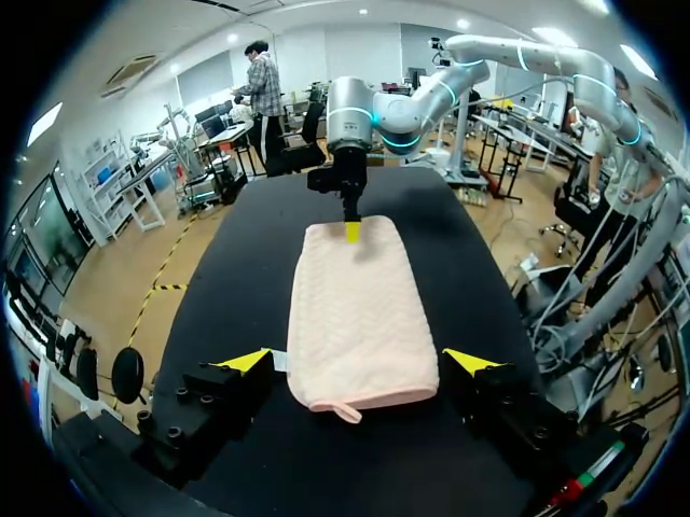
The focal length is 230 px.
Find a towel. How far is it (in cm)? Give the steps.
Position in the image: (362, 302)
Edge pixels: (287, 330), (424, 310)
Size in pixels = sqrt((424 - 287)^2 + (330 - 310)^2) = 138 px
Physical size ≈ 20.3 cm
Distance = focal length * physical size / size in pixels = 230 * 20.3 / 138 = 33.8 cm
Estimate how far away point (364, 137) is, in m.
0.370
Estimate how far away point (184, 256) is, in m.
1.569
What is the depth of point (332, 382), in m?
0.247
